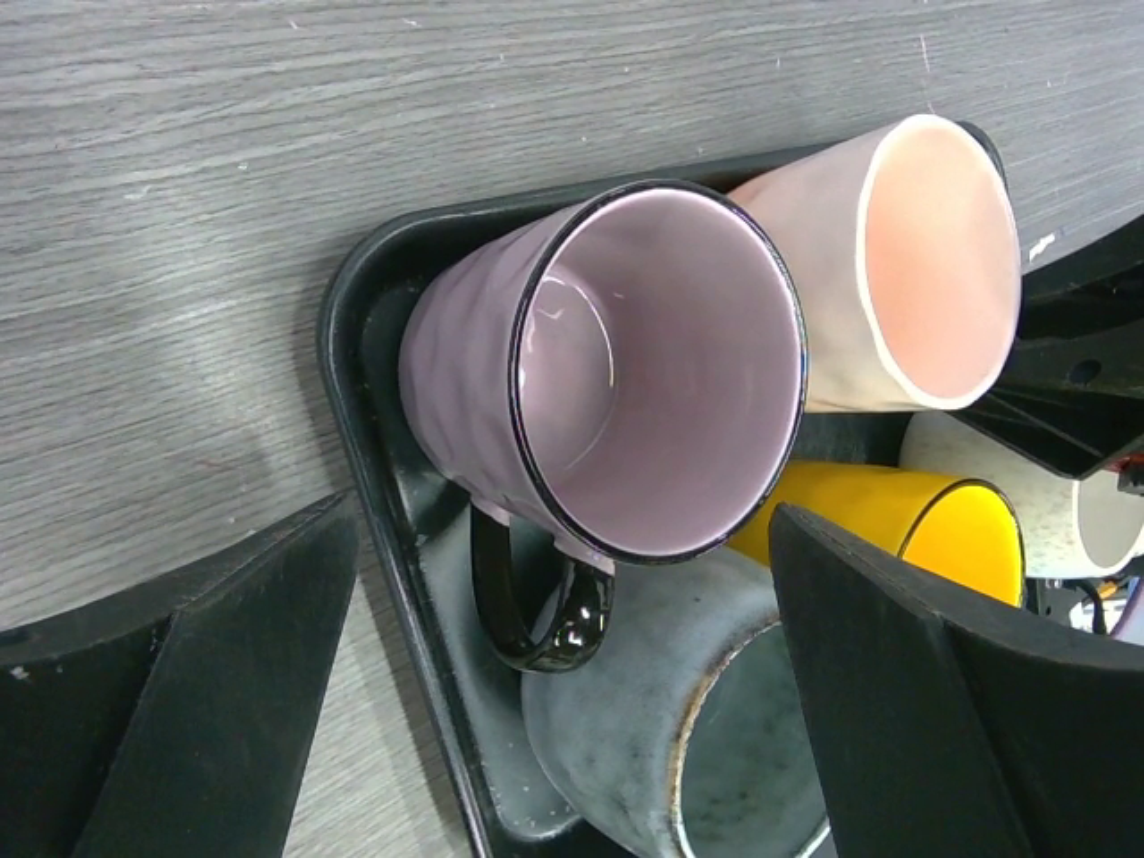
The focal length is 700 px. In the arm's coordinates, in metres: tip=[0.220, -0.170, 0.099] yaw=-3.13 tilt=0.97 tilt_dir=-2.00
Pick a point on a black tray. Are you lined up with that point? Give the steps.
Black tray: pixel (519, 817)
Spot straight below the gripper: (548, 508)
Error right in the image ≈ 0.038 m (as if seen from straight overhead; perspective puts the point's pixel left of the landing spot)
Error up in the image ≈ -0.126 m
Image right, in the arm's axes = (cos(yaw), sin(yaw)) = (cos(-3.13), sin(-3.13)) = (-1.000, -0.012)
Image up, in the arm's axes = (-sin(yaw), cos(yaw)) = (0.012, -1.000)
Move = error right × image right + error up × image up = 0.038 × (-1.000, -0.012) + (-0.126) × (0.012, -1.000) = (-0.040, 0.126) m
New position = tip + move = (0.220, -0.170) + (-0.040, 0.126) = (0.180, -0.044) m
Length of the move = √((-0.040)² + 0.126²) = 0.132 m
Lined up (within 0.02 m)? 0.132 ≥ 0.02, so no
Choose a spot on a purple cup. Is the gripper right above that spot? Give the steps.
Purple cup: pixel (605, 361)
Spot straight below the gripper: (548, 508)
Error right in the image ≈ 0.062 m
Error up in the image ≈ 0.038 m
Image right, in the arm's axes = (cos(yaw), sin(yaw)) = (cos(-3.13), sin(-3.13)) = (-1.000, -0.012)
Image up, in the arm's axes = (-sin(yaw), cos(yaw)) = (0.012, -1.000)
Move = error right × image right + error up × image up = 0.062 × (-1.000, -0.012) + 0.038 × (0.012, -1.000) = (-0.062, -0.039) m
New position = tip + move = (0.220, -0.170) + (-0.062, -0.039) = (0.158, -0.209) m
Length of the move = √((-0.062)² + (-0.039)²) = 0.073 m
Lined up (within 0.02 m)? 0.073 ≥ 0.02, so no
